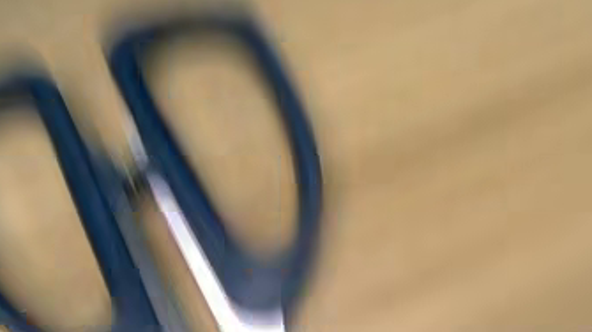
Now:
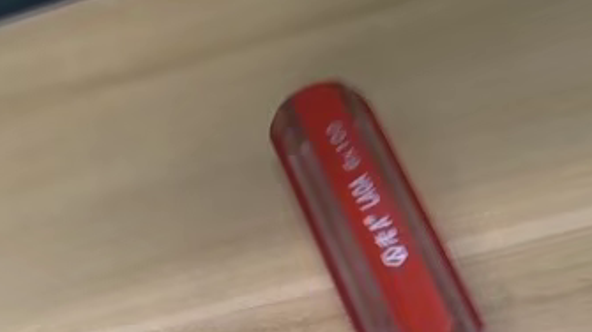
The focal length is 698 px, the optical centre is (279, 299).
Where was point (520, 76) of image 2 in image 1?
out of view
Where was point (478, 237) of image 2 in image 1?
out of view
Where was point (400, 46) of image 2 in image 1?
out of view
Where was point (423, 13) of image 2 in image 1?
out of view
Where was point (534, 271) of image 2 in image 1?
out of view
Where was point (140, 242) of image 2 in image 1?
out of view
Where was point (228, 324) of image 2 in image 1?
out of view
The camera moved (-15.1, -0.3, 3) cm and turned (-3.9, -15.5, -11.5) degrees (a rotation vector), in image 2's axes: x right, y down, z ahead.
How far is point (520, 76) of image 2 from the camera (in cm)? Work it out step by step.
Same point in image 1: out of view, so can't triangulate
Estimated depth ~ 15.9 cm
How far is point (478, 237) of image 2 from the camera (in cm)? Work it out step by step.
Same point in image 1: out of view, so can't triangulate
Estimated depth ~ 14.9 cm
